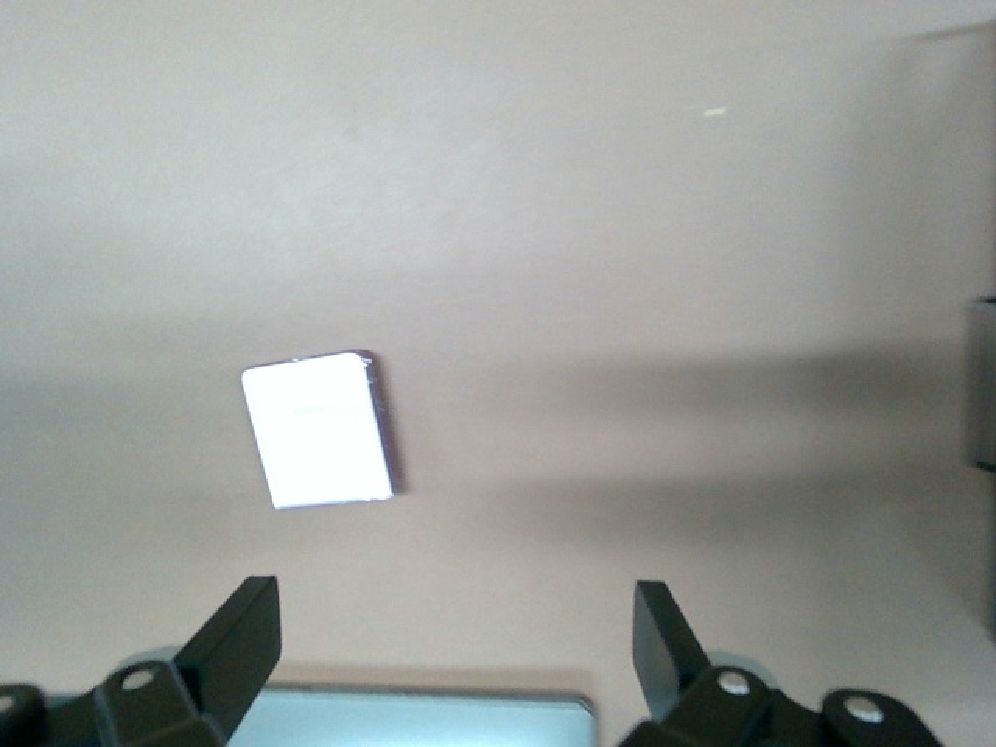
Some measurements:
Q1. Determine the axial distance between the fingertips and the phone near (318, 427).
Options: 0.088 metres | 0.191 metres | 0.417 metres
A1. 0.191 metres

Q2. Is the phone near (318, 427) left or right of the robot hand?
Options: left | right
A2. left

